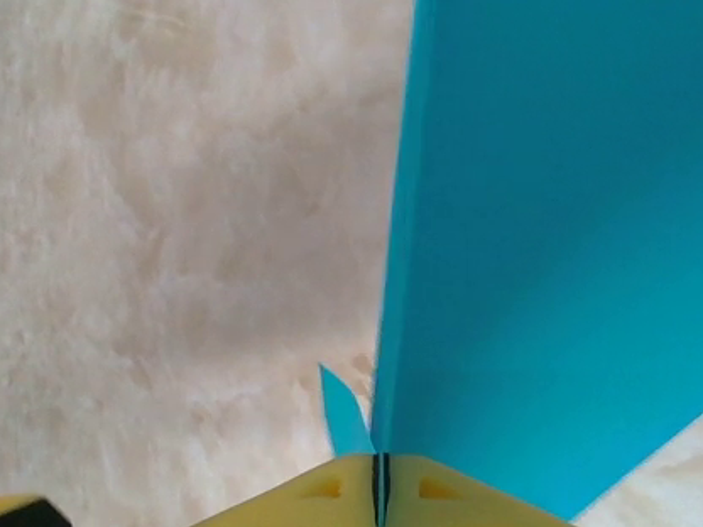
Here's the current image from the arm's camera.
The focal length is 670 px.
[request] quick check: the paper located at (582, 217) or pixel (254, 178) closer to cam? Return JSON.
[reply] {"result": "paper located at (582, 217)"}
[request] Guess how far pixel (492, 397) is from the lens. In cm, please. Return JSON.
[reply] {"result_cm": 20.0}
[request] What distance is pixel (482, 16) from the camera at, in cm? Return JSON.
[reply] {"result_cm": 19.9}
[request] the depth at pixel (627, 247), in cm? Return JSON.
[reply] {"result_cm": 18.3}
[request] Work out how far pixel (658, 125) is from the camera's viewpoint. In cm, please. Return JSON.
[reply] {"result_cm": 17.7}
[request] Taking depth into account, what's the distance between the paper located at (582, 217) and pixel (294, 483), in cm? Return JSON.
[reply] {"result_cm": 13.4}
